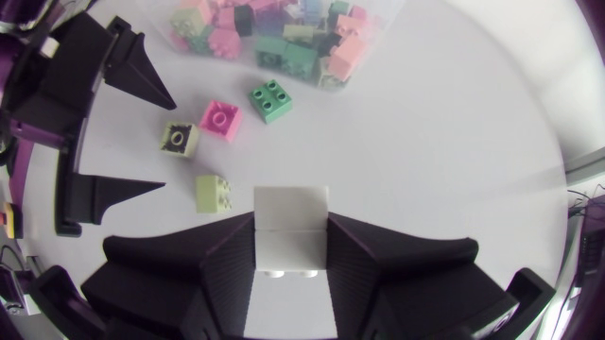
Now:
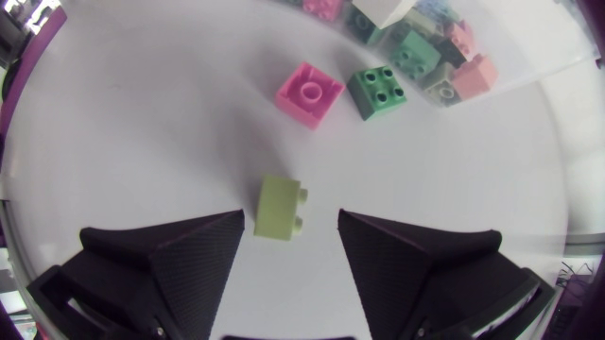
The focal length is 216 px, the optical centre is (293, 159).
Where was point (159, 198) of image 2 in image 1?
[148, 211]
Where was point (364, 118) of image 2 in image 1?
[265, 122]
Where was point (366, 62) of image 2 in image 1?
[264, 80]
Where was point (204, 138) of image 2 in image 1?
[167, 165]
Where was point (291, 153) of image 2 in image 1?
[220, 161]
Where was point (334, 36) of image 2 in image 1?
[239, 68]
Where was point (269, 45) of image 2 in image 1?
[196, 91]
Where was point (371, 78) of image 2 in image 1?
[258, 94]
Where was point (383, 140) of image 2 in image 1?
[284, 134]
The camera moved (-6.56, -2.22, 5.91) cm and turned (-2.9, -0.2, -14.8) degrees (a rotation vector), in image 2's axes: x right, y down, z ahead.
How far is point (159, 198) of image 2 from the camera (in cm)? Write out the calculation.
Same point in image 1: (148, 211)
Lens distortion: too large to triangulate
Depth by eye ≈ 12.7 cm
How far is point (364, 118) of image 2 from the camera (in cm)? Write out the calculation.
Same point in image 1: (265, 122)
Lens distortion: small
With the camera's turn undone = (265, 122) rotated by (2.9, 0.2, 14.8) degrees = (277, 105)
Parallax in x = 277 - 364 = -87 px
Pixels from centre = 277 - 293 = -16 px
Depth = (focal length · move right - pixels from centre · move ahead) / parallax = (216 · (-6.56) - (-16) · 5.91) / (-87) = (-1416.96 - (-94.56)) / (-87) = -1322.4 / (-87) = 15.2 cm
